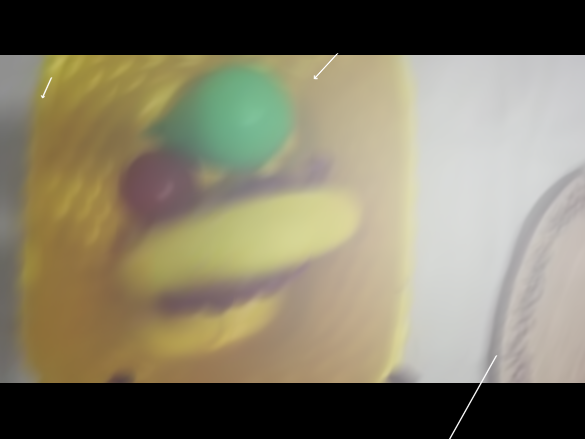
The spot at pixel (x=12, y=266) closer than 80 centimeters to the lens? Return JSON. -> {"value": true}
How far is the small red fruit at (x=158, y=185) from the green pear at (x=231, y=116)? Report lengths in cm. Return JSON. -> {"value_cm": 6.0}
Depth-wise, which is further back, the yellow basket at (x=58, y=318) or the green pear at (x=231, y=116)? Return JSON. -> {"value": "green pear"}
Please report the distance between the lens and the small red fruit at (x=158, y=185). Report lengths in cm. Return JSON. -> {"value_cm": 27.5}
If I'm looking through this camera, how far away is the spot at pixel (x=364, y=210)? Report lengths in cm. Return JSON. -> {"value_cm": 26.3}
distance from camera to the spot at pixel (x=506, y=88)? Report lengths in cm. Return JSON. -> {"value_cm": 37.0}
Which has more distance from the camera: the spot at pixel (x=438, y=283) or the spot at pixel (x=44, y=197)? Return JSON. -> {"value": "spot at pixel (x=438, y=283)"}
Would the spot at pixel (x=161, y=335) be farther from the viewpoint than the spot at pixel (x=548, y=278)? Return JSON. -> {"value": false}
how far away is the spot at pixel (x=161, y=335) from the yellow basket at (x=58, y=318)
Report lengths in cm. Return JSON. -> {"value_cm": 7.3}
